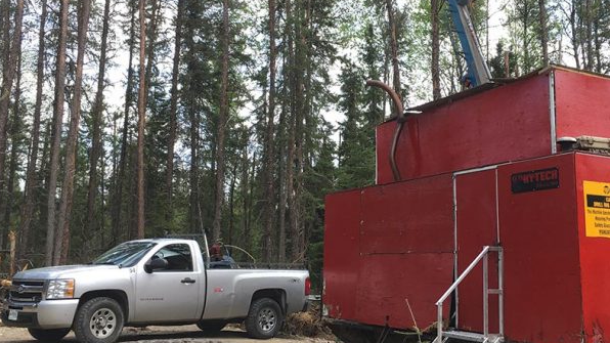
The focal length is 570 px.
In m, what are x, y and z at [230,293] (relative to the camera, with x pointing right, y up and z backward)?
(-1.59, -2.62, -12.48)

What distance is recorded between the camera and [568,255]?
19.0ft

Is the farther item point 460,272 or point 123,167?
point 123,167

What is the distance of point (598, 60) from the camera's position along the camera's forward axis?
110 feet

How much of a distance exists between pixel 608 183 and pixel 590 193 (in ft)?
1.08

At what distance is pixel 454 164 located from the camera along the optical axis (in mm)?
8080

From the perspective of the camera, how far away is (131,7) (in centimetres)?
3397

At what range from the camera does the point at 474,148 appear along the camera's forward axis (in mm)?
7754

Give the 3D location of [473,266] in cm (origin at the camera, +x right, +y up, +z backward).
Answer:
(199, -112, -667)

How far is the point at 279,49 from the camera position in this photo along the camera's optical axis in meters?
29.2

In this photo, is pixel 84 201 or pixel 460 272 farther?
pixel 84 201

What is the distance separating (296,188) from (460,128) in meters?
19.4

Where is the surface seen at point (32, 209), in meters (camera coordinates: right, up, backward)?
(-17.90, -2.48, -38.86)

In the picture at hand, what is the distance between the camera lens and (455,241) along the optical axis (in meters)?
7.39

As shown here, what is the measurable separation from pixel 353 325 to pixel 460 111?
153 inches

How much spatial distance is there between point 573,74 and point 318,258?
63.0 feet

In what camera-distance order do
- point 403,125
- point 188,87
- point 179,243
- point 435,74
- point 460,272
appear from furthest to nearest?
point 188,87, point 435,74, point 179,243, point 403,125, point 460,272

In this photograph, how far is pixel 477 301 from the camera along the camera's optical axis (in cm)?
700

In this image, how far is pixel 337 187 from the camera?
26.3 meters

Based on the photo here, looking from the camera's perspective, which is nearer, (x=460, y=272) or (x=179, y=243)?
(x=460, y=272)

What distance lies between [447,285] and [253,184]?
3710 cm

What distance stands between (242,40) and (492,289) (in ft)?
97.7

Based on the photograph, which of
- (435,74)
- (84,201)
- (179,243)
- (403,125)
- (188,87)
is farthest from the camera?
(84,201)
